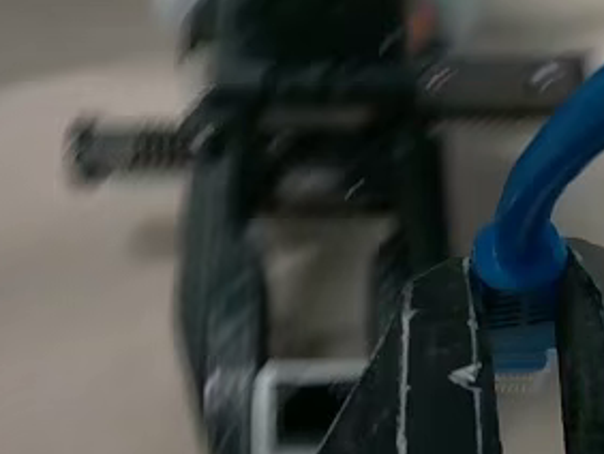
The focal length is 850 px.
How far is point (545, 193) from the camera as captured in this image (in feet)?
0.238

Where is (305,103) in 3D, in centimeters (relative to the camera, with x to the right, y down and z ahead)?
(0.1, -2.2, 15.1)

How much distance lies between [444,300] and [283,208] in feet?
0.302

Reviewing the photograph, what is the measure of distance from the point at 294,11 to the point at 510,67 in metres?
0.041

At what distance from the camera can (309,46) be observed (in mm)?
151

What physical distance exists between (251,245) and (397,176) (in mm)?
30

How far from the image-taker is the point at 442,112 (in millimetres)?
154

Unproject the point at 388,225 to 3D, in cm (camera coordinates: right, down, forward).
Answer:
(2.0, 0.0, 19.6)

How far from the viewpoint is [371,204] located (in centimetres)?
16.8

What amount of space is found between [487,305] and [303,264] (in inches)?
4.16

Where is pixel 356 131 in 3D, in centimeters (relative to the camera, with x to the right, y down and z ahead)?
(1.1, -1.8, 16.0)

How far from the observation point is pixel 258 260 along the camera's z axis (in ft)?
0.508

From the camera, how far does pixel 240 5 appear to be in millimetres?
150

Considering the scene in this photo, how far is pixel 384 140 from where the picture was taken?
161mm

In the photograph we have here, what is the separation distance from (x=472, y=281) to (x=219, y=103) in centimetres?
7.9

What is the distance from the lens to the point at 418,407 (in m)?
0.069

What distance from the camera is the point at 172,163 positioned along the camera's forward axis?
16.9cm

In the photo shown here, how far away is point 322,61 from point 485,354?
88 millimetres
